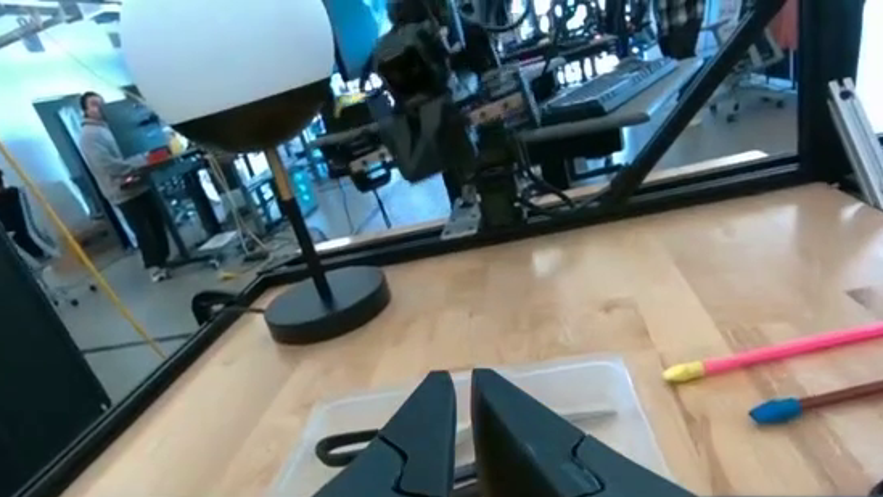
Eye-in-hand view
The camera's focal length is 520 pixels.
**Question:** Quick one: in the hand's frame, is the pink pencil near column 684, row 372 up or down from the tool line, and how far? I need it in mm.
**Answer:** down by 117

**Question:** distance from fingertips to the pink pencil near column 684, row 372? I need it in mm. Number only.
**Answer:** 310

